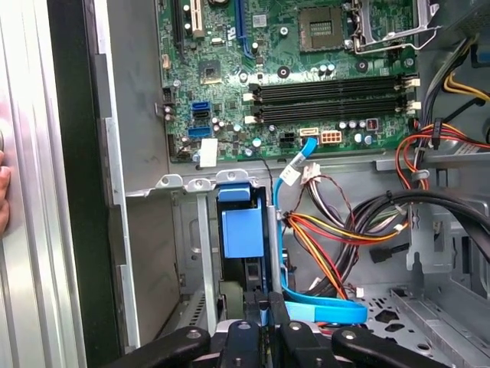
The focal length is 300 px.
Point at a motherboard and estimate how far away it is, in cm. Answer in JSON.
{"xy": [262, 76], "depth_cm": 29.7}
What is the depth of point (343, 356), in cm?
10.2
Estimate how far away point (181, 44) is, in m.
0.294
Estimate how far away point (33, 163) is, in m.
0.337
